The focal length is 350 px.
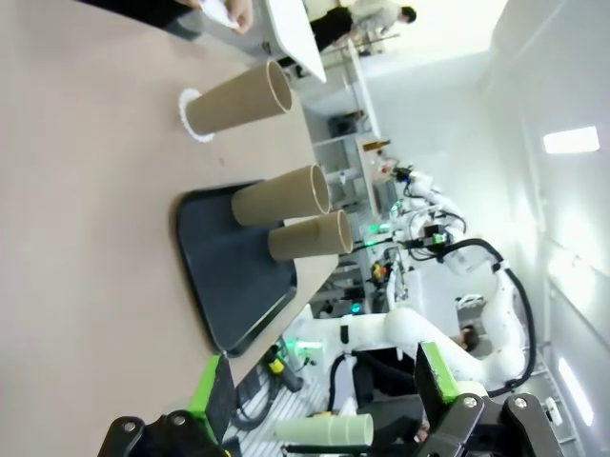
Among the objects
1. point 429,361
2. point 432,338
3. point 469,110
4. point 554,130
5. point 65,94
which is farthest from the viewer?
point 469,110

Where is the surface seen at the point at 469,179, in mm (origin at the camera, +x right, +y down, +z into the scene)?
(2512, -835, 4862)

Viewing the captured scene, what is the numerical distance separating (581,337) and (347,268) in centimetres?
262.3

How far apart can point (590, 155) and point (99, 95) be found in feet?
10.69

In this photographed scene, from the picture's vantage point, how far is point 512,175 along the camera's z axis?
13.774 feet

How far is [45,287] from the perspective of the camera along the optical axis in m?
0.26

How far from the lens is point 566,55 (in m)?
2.05

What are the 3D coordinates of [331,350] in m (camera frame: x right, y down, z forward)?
(0.080, 0.353, 1.010)

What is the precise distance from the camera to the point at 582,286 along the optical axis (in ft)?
8.49

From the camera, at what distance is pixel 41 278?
0.26 m

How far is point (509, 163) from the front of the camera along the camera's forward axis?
4208 millimetres

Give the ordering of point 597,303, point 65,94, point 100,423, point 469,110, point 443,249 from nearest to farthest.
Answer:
point 100,423
point 65,94
point 443,249
point 597,303
point 469,110

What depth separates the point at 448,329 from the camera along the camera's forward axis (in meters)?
2.22

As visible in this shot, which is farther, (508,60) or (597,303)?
(508,60)

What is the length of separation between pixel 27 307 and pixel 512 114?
4.79 m

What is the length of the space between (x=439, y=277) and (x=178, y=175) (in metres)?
2.30

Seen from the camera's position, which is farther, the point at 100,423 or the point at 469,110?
the point at 469,110

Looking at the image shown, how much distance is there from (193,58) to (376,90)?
3.91m

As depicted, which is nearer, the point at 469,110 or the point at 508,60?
the point at 508,60

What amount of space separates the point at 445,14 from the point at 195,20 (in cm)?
408.6

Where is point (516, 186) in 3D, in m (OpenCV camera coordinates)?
(2.902, -0.659, 4.137)

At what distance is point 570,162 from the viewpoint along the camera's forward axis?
2546mm

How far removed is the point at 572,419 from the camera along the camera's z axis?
248.9cm
